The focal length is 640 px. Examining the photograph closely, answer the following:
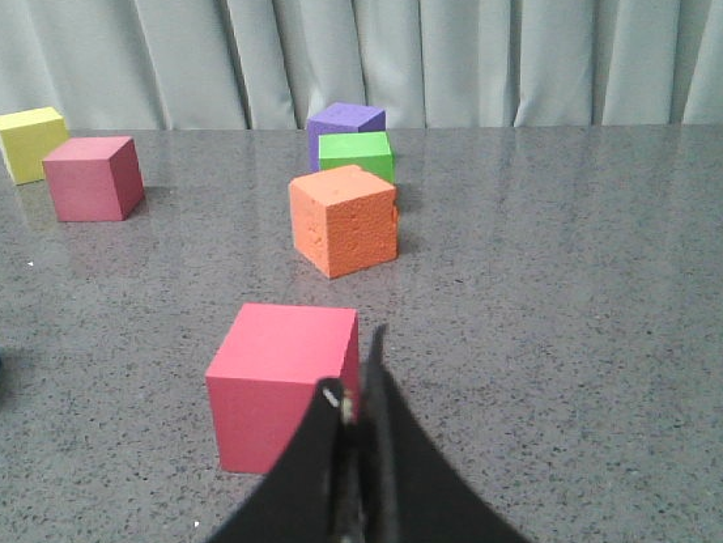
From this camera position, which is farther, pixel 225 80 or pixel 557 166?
pixel 225 80

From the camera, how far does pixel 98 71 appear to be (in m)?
0.787

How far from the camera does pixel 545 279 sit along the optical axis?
467mm

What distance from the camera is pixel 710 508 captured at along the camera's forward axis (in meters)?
0.297

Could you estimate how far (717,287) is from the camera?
0.451 m

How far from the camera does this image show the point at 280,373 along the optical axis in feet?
0.958

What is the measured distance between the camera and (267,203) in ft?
1.978

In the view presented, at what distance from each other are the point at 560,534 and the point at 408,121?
576 mm

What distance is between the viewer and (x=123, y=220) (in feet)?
1.910

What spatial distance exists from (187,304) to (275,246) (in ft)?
0.321

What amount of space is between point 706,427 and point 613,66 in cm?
50.4

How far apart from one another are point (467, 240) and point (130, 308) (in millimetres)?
265

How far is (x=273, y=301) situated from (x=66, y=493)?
184mm

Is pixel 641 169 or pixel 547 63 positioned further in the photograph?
pixel 547 63

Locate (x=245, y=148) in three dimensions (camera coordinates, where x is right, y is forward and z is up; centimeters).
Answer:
(-13.5, 74.1, 14.3)

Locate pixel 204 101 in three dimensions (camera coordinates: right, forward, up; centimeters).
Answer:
(-19.5, 78.9, 21.1)

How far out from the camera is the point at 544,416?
1.143 feet

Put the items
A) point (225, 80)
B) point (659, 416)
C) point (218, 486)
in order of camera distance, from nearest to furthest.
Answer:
point (218, 486) → point (659, 416) → point (225, 80)

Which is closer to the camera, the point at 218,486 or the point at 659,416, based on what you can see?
the point at 218,486

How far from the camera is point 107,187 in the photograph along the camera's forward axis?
563mm

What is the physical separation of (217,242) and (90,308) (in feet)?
0.392

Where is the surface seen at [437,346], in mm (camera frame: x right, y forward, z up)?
(47, 404, -46)

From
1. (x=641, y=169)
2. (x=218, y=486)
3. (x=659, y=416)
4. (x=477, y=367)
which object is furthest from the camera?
(x=641, y=169)
